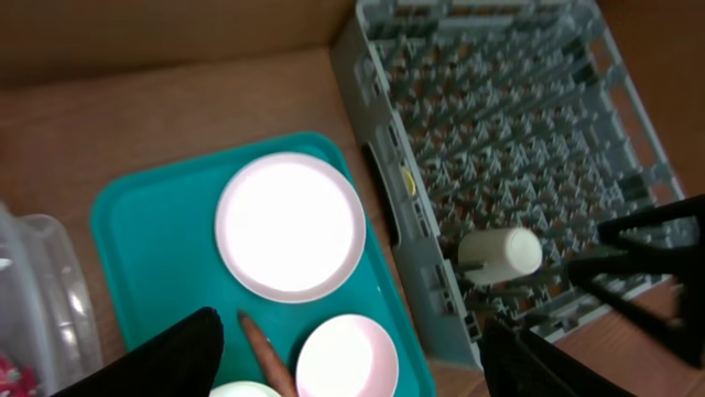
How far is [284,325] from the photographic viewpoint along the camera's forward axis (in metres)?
0.429

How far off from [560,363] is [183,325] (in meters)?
0.077

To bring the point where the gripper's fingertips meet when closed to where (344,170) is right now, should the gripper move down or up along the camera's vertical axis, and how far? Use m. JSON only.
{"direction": "up", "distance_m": 0.074}

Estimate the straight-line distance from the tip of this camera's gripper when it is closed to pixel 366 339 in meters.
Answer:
0.373

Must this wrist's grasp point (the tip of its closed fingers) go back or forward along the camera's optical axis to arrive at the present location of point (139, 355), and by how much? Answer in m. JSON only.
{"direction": "back", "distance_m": 0.030}

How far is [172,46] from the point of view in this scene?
0.431 m

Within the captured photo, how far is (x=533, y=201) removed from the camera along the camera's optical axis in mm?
598

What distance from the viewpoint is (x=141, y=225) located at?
0.404m

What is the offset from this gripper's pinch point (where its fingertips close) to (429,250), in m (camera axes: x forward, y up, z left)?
(0.336, -0.028, -0.090)

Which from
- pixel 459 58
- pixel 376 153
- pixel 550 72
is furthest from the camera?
pixel 550 72

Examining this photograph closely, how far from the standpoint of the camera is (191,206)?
42.7 centimetres

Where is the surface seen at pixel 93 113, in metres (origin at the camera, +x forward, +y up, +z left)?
(0.417, 0.102, 0.308)

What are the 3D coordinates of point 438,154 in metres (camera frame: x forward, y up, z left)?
(0.555, 0.069, -0.131)

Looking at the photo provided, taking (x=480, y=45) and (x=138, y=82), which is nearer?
(x=138, y=82)

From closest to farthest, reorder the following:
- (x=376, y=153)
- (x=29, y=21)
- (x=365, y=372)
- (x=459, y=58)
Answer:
(x=29, y=21)
(x=365, y=372)
(x=376, y=153)
(x=459, y=58)

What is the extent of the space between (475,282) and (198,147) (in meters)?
0.406

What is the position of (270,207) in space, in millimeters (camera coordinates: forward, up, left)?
(455, -10, 107)

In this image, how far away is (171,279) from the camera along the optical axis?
401 millimetres

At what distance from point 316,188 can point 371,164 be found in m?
0.090

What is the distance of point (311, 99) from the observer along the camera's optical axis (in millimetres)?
519

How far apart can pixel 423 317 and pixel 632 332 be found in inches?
17.03

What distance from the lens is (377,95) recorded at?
1.508 ft

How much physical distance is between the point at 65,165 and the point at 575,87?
2.681 feet

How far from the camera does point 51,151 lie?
394 millimetres

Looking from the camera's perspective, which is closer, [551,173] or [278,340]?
[278,340]

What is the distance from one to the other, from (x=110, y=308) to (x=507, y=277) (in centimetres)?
45.2
